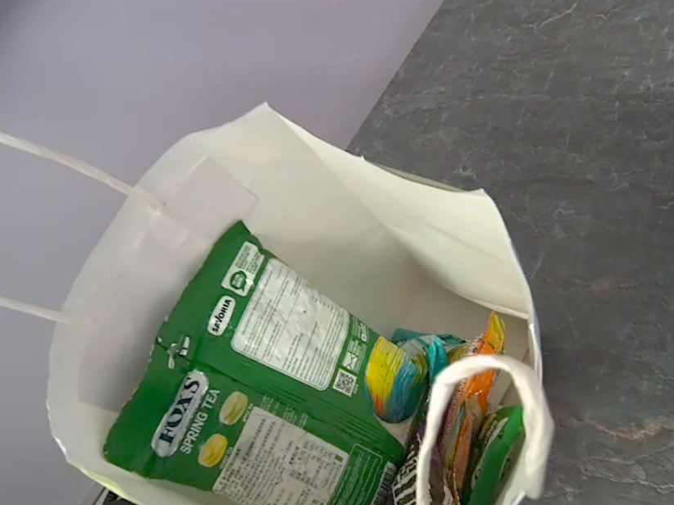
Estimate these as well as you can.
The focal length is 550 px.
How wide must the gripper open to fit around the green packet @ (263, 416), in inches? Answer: 5.9 inches
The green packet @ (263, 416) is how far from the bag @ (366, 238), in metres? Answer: Looks like 0.116 metres.
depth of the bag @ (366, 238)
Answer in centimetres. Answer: 33.5 centimetres, roughly.
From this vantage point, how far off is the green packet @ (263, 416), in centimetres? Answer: Somewhere near 29.8 centimetres.
